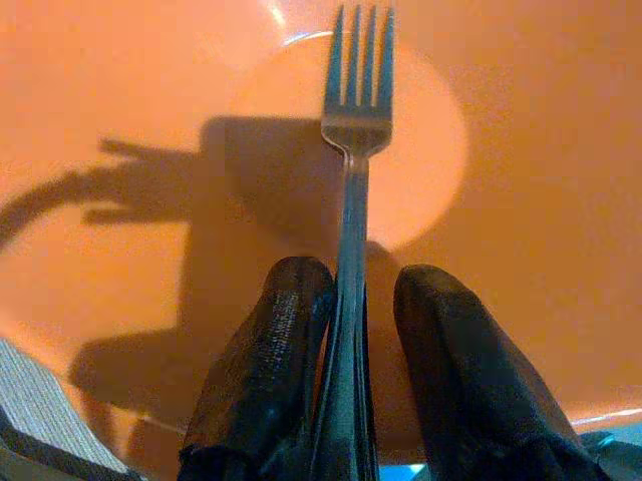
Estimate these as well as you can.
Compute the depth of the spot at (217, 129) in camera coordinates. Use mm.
142 millimeters
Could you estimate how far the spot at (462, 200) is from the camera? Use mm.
136 millimeters
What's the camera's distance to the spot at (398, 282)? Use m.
0.094 meters
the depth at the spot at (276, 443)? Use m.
0.057 meters
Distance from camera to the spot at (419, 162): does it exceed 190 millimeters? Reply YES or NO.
NO
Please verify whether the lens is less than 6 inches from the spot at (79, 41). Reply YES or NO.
YES
